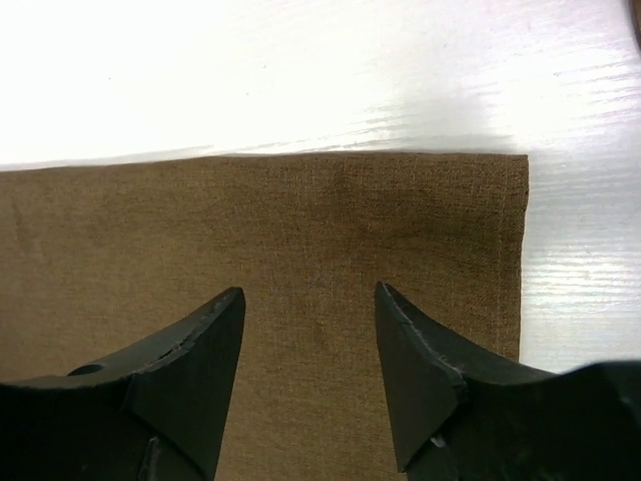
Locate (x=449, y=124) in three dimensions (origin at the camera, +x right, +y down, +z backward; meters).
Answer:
(0.057, -0.054, -0.178)

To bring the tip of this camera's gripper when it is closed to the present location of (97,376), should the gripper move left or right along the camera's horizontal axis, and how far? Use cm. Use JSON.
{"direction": "left", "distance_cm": 3.4}

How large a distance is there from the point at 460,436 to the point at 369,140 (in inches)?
6.10

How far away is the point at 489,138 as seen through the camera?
6.87 inches

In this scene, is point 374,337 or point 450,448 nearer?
point 450,448

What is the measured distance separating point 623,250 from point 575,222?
0.89 inches

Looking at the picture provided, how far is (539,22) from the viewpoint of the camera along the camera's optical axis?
15.8 centimetres

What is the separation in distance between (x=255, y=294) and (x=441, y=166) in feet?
0.411

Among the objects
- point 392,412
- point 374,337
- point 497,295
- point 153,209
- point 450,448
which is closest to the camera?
point 450,448

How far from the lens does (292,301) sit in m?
0.227

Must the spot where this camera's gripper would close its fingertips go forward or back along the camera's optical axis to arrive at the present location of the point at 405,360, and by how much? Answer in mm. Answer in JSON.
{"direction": "back", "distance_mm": 57}

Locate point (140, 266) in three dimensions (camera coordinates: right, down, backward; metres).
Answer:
(-0.118, 0.015, -0.255)

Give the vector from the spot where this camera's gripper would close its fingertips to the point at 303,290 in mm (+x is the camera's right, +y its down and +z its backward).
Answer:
(-5, 7, -73)

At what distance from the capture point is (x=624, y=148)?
0.525ft

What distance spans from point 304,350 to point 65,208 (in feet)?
0.610

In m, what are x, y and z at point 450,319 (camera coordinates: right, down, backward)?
(0.065, 0.038, -0.200)

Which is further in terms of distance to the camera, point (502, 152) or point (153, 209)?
point (153, 209)

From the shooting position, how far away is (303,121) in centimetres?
19.9

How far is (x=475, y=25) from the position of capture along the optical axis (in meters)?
0.165

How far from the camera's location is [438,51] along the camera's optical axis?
0.172 m

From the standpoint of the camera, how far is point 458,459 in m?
0.064

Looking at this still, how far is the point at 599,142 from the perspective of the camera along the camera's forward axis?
162 mm

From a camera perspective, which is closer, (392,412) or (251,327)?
(392,412)

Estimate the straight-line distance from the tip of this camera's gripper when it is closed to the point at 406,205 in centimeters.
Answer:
7.1

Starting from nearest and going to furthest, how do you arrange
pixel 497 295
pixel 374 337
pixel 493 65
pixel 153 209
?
pixel 493 65, pixel 497 295, pixel 374 337, pixel 153 209

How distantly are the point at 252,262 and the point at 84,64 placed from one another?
15.4 centimetres

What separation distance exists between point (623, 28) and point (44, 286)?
0.369 m
